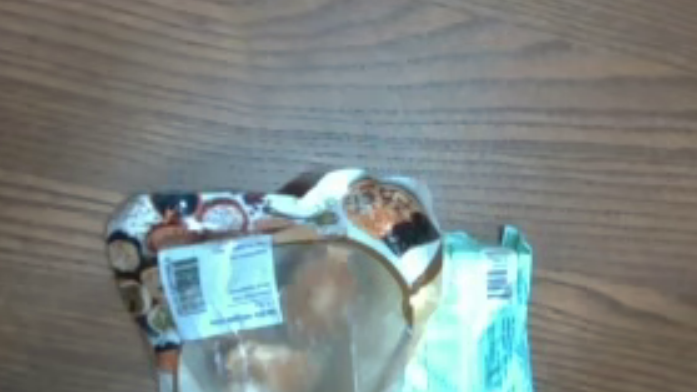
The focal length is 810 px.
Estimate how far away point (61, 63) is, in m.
0.36
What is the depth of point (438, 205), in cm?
40.1
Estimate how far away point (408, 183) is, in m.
0.40
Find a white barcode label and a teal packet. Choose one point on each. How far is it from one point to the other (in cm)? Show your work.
White barcode label: at (216, 275), depth ~ 34.1 cm
Teal packet: at (465, 385), depth ~ 37.4 cm
Gap in the image plane ~ 12.2 cm
Depth gap = 37.4 - 34.1 = 3.3 cm
Total distance = sqrt(gap in the image plane**2 + depth gap**2) = sqrt(12.2**2 + 3.3**2) = 12.6 cm
